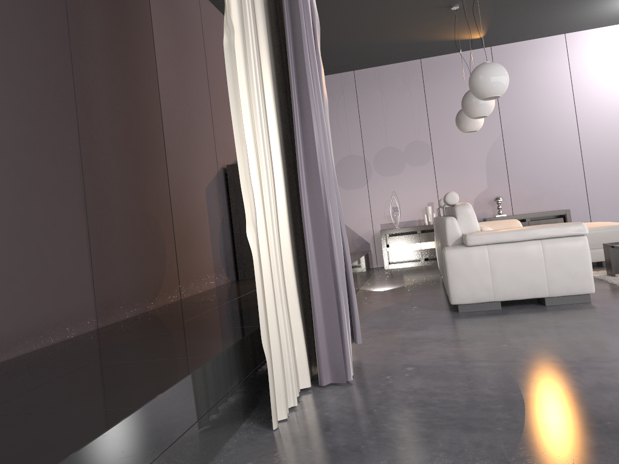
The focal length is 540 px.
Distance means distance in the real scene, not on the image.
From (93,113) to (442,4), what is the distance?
4.31 m

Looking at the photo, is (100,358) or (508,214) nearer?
(100,358)

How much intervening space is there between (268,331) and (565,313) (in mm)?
2208

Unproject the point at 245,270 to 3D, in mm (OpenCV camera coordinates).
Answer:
(-592, 596, 4921)

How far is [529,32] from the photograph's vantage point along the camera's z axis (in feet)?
23.9

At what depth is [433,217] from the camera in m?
7.58

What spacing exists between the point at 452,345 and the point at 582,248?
4.36 feet

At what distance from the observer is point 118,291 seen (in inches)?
122

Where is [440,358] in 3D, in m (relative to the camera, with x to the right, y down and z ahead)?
(0.64, 0.74, 2.60)

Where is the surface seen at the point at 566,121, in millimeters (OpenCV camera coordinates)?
(3597, -1181, 7488)

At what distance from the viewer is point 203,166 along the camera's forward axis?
454cm

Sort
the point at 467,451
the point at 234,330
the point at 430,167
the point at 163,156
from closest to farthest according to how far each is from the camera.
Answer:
1. the point at 467,451
2. the point at 234,330
3. the point at 163,156
4. the point at 430,167

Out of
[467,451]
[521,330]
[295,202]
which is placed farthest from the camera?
[521,330]

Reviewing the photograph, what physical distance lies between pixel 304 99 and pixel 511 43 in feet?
20.8

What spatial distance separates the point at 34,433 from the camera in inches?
49.1

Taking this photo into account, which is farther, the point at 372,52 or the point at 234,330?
the point at 372,52

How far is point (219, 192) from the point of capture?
4821 millimetres

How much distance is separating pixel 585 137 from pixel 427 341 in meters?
5.74

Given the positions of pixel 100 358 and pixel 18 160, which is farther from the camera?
pixel 18 160

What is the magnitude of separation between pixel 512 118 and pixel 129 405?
732cm

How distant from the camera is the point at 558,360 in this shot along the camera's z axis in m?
2.35

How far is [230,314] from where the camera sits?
111 inches

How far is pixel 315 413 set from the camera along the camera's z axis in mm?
2034
